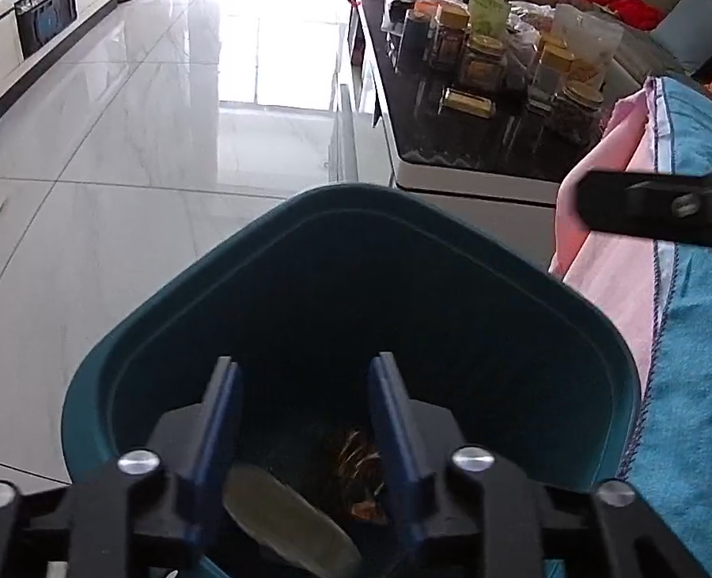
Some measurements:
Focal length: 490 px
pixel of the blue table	Blue table not found.
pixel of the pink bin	Can't see any pink bin.
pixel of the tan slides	Not in frame.
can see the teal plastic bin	Yes.
